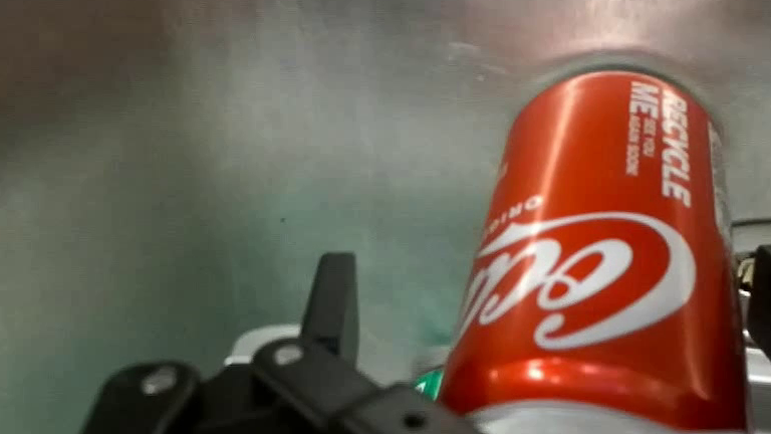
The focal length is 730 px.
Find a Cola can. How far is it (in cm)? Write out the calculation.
Pixel: (598, 173)
Edges: (475, 259), (730, 254)
Apparent size = sqrt((730 - 475)^2 + (259 - 254)^2) = 255 px
True size ≈ 5.1 cm
Distance from the camera = focal length * true size / apparent size = 730 * 5.1 / 255 = 14.6 cm
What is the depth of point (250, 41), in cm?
19.7
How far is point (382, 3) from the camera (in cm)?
18.9
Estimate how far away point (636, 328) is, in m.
0.126
